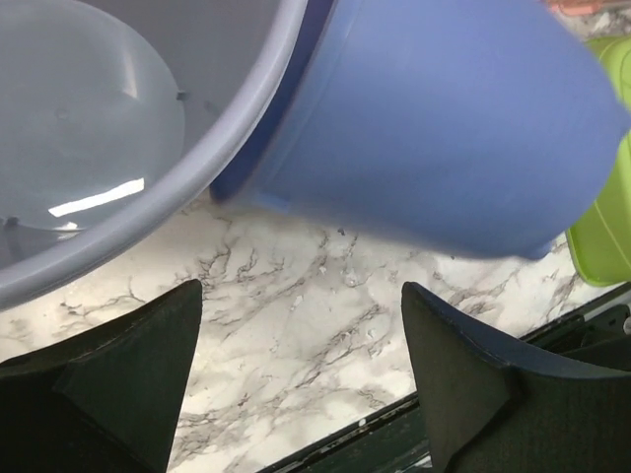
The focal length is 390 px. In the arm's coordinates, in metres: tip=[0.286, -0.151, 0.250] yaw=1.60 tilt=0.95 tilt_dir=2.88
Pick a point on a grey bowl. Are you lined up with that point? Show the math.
Grey bowl: pixel (108, 128)
Spot straight below the gripper: (218, 266)
Error right in the image ≈ -0.095 m
Error up in the image ≈ 0.122 m
Image right, in the arm's axes = (cos(yaw), sin(yaw)) = (cos(1.60), sin(1.60)) = (-0.029, 1.000)
Image up, in the arm's axes = (-sin(yaw), cos(yaw)) = (-1.000, -0.029)
Move = error right × image right + error up × image up = -0.095 × (-0.029, 1.000) + 0.122 × (-1.000, -0.029) = (-0.119, -0.099) m
New position = tip + move = (0.286, -0.151) + (-0.119, -0.099) = (0.167, -0.250) m
Distance to move = √((-0.119)² + (-0.099)²) = 0.155 m
Lined up (within 0.02 m)? 0.155 ≥ 0.02, so no
